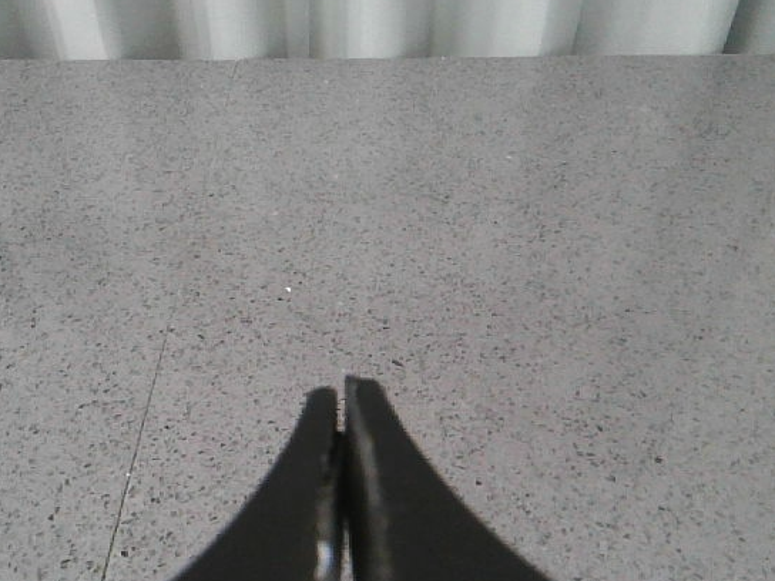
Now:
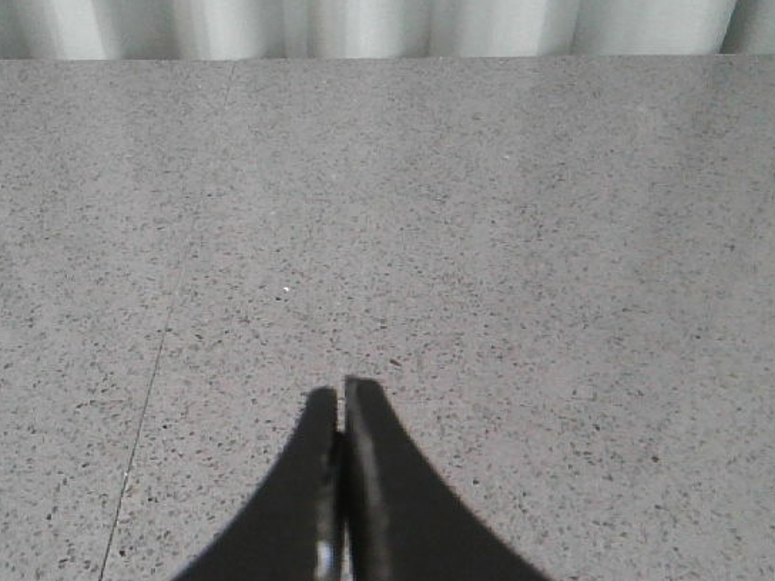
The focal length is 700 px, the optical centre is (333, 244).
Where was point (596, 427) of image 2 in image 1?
[599, 428]
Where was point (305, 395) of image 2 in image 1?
[306, 395]
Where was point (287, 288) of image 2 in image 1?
[289, 288]
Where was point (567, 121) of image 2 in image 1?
[569, 122]
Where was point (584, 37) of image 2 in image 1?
[586, 38]
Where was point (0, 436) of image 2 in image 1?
[2, 436]
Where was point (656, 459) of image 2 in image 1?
[659, 460]
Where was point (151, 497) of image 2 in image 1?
[154, 498]
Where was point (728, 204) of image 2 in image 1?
[731, 205]
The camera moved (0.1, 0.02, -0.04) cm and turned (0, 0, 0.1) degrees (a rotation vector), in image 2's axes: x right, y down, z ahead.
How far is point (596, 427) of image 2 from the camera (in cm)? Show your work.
Match in image 1: (599, 428)
Lens distortion: small
Without the rotation = (599, 428) rotated by (0, 0, -0.1) degrees = (599, 428)
Disparity in x = 599 - 596 = 3 px, too small to triangulate
Depth ≈ 33.1 cm
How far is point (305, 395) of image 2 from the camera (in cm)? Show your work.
Match in image 1: (306, 395)
Lens distortion: small
Without the rotation = (306, 395) rotated by (0, 0, -0.1) degrees = (306, 395)
Disparity in x = 306 - 305 = 1 px, too small to triangulate
Depth ≈ 34.6 cm
